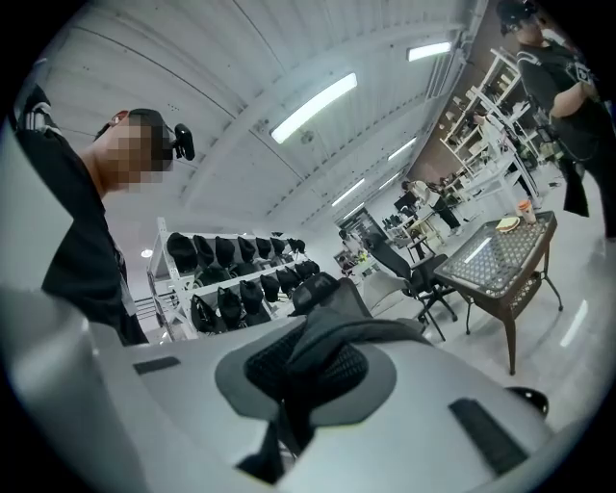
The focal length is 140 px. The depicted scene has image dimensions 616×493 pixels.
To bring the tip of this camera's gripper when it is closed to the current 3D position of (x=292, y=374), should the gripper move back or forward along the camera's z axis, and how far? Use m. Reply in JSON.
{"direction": "back", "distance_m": 0.026}

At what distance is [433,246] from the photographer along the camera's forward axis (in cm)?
269.7

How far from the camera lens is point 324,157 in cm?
278.9

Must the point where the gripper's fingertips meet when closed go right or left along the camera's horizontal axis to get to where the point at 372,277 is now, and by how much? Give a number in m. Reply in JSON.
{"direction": "right", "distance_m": 0.656}

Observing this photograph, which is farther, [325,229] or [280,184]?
[325,229]

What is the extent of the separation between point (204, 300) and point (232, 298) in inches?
6.82

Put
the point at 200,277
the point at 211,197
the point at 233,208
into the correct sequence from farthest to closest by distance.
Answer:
1. the point at 233,208
2. the point at 211,197
3. the point at 200,277

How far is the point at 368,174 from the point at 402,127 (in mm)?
1834

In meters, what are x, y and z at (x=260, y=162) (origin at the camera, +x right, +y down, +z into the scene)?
(-0.775, -1.266, 1.966)

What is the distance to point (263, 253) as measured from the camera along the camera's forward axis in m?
1.467

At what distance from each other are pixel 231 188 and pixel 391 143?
4652mm

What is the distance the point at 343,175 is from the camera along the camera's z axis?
12.691ft

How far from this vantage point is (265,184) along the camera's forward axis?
2.474 metres

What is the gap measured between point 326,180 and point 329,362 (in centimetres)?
396.6

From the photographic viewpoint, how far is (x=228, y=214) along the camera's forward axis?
2.486 meters

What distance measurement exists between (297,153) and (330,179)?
1.618 m

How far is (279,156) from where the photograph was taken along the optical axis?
2.090m

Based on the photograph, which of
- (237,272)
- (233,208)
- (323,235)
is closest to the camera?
(237,272)

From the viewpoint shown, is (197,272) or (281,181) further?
(281,181)

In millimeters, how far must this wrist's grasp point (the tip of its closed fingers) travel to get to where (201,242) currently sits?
1055

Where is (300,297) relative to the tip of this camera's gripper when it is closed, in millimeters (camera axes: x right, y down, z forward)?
(-66, 305, 862)

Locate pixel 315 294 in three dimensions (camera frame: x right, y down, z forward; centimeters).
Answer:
(2.7, 34.1, 98.1)

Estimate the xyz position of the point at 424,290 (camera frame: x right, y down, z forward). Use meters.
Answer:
(1.090, 0.432, 1.151)

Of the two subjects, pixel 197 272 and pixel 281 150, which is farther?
pixel 281 150

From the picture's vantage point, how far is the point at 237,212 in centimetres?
262.3

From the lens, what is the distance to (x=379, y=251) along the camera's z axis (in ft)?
4.909

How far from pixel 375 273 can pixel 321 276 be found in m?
0.755
